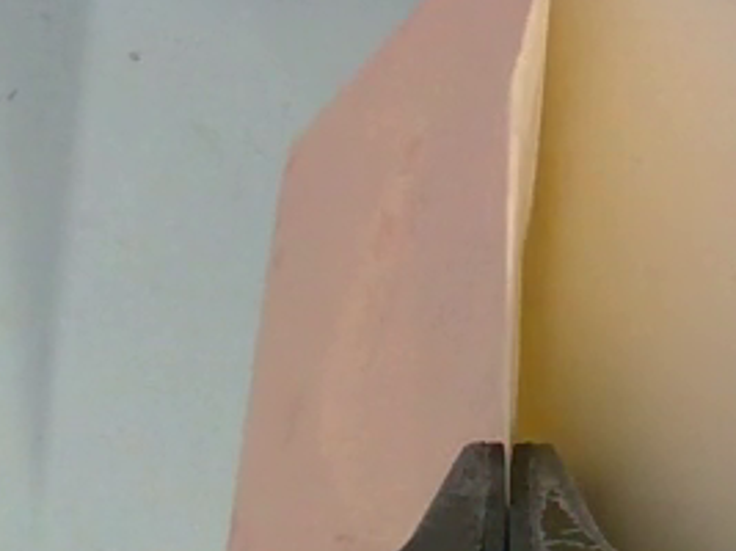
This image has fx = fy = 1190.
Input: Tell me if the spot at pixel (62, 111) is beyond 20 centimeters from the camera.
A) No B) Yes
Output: B
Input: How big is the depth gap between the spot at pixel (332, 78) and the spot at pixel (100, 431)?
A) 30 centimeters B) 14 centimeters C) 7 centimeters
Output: B
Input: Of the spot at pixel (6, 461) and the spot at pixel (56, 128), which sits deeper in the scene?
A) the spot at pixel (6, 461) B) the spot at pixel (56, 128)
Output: B
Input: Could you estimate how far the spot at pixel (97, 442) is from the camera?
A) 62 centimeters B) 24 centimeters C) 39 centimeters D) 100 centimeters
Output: C
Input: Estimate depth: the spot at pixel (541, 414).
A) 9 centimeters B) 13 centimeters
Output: B
